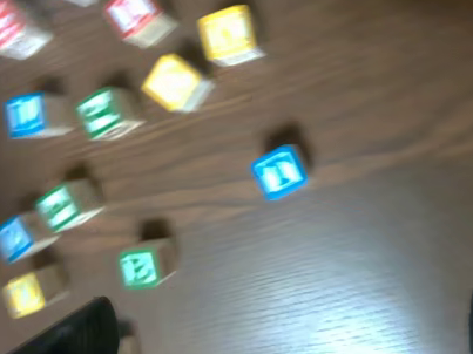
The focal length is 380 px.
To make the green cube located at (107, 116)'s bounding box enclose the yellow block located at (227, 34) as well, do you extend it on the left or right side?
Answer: Right
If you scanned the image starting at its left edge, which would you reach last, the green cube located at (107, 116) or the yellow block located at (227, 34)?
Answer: The yellow block
